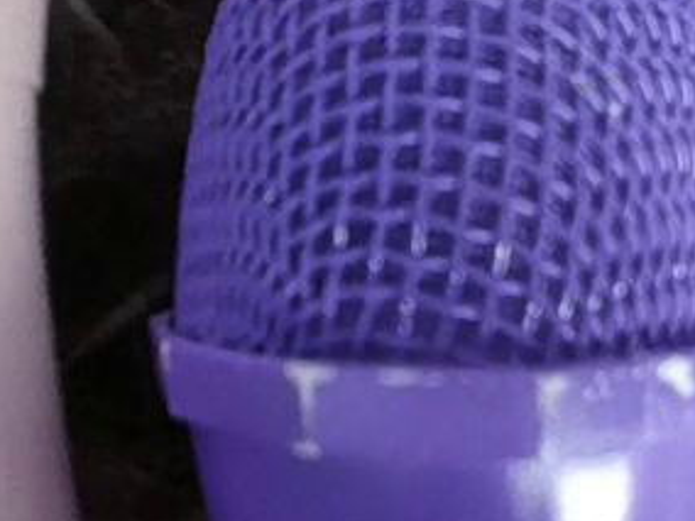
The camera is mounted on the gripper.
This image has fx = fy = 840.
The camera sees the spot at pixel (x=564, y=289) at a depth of 49 millimetres.
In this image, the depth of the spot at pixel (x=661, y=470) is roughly 49 millimetres.
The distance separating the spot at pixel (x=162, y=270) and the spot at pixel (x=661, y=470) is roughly 58 millimetres.
